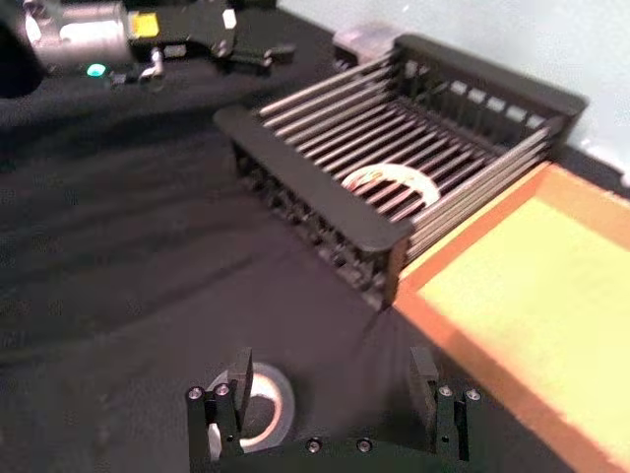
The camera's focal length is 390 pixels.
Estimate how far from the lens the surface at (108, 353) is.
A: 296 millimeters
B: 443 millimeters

A

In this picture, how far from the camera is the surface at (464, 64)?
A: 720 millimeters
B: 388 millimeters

B

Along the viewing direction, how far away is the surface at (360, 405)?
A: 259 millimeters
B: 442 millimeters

A

